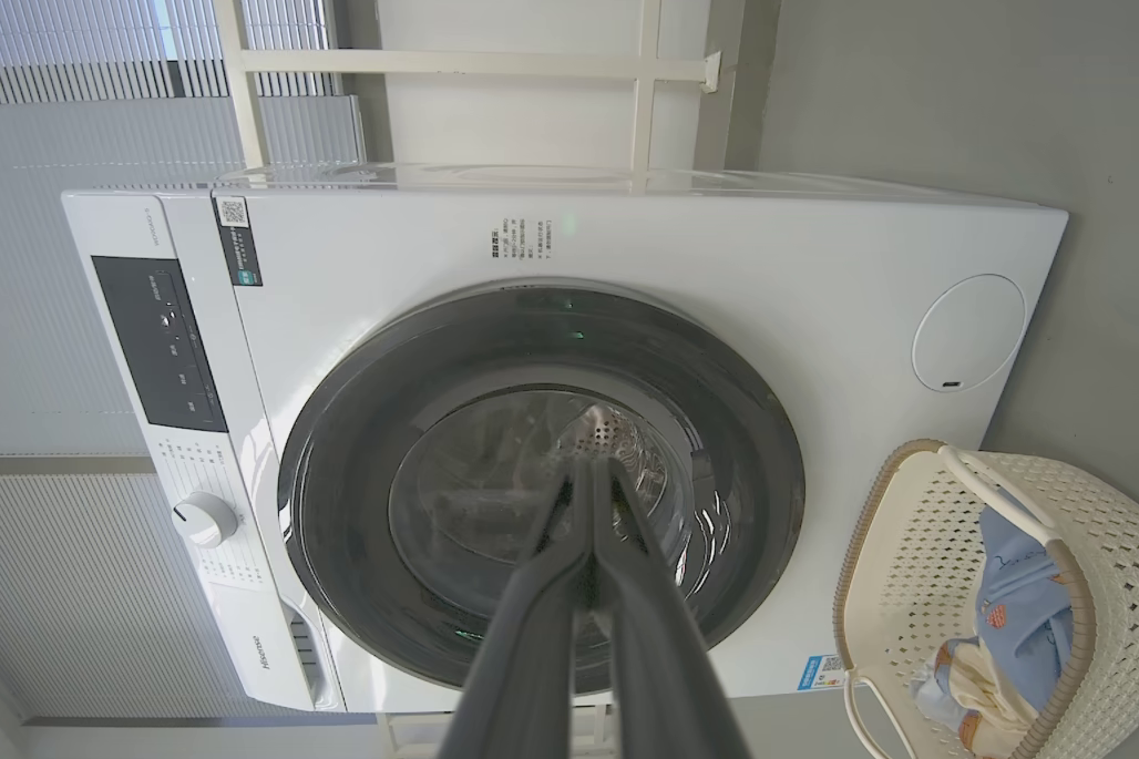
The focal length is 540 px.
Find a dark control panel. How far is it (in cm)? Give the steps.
Position in the image: (160, 344)
Edges: (134, 258), (185, 429)
Apparent span = √((185 - 134)² + (429 - 258)²) = 178 px
Real span ≈ 14.3 cm
Depth = focal length · real span / apparent span = 540 · 14.3 / 178 = 43.4 cm
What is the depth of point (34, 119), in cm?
98.9
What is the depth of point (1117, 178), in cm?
40.6
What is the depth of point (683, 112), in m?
1.138
